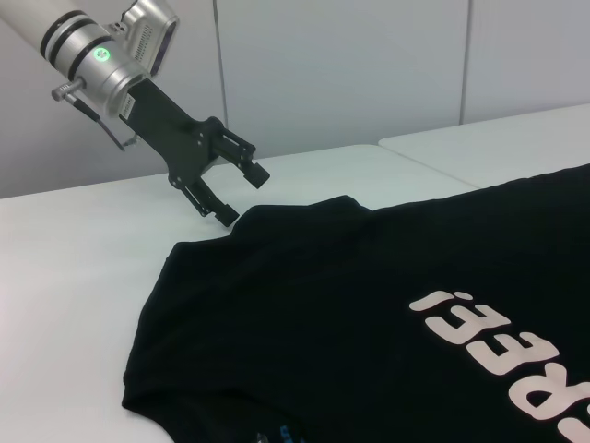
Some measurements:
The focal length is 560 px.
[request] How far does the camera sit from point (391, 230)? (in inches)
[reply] Roughly 21 in.
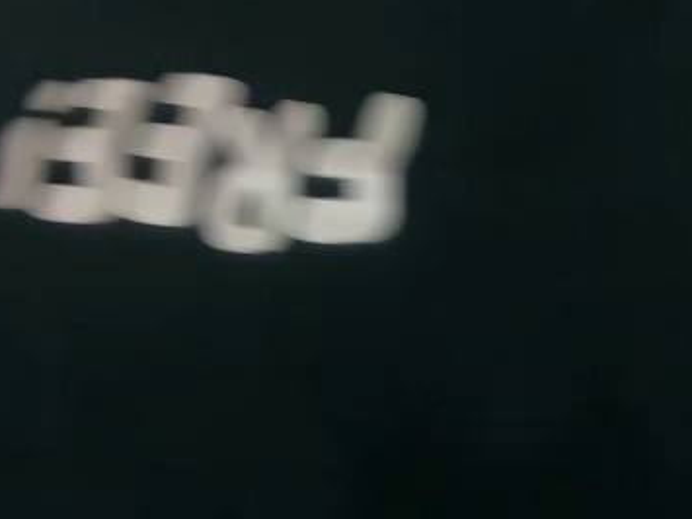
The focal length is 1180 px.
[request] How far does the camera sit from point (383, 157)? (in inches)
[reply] Roughly 14 in.
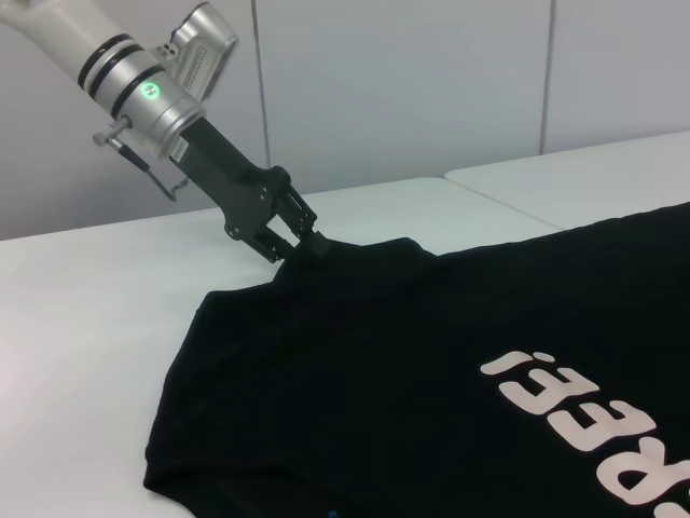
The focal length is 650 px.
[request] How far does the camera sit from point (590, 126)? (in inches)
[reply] Roughly 38 in.
